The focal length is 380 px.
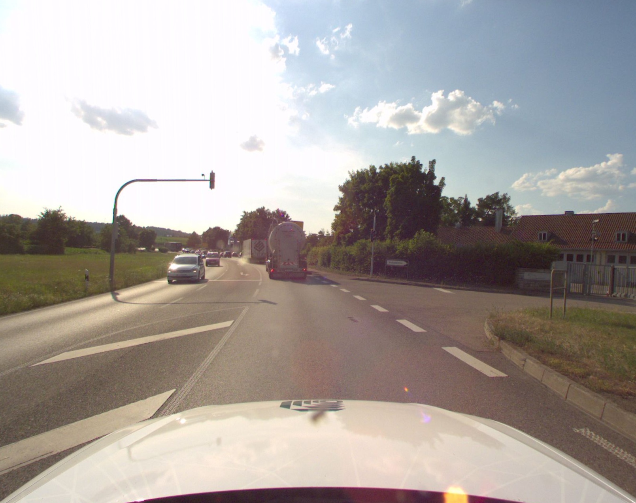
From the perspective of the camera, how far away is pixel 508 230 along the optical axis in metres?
59.8

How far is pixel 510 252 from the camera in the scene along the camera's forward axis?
2472 centimetres

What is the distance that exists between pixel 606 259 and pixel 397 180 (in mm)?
30885

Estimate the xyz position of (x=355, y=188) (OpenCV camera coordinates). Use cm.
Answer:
(380, -629, 3906)

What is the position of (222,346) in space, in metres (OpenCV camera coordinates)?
(-1.64, 1.61, 6.54)

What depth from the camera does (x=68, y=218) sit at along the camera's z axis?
7725 centimetres

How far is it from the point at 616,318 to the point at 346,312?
23.1ft

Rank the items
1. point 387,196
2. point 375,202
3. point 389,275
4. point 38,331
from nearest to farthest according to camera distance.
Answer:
point 38,331 < point 389,275 < point 387,196 < point 375,202

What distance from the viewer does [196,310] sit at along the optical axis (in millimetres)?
10824

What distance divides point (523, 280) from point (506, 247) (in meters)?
2.27

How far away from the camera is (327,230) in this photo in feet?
166

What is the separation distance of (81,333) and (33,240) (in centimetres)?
8116

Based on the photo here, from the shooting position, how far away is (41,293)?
1280 cm

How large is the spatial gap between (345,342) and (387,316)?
11.1 feet

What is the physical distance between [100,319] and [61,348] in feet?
10.2

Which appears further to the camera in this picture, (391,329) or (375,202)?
(375,202)

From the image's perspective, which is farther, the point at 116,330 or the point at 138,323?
the point at 138,323

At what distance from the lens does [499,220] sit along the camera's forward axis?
60.6 meters

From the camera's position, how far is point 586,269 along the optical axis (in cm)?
2442

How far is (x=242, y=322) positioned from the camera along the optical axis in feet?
29.0

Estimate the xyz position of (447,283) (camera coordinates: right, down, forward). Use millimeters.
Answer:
(8088, 1973, 24275)

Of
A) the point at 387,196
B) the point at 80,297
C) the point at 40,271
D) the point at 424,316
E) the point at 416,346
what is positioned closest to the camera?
the point at 416,346

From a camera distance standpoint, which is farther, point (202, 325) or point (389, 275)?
point (389, 275)
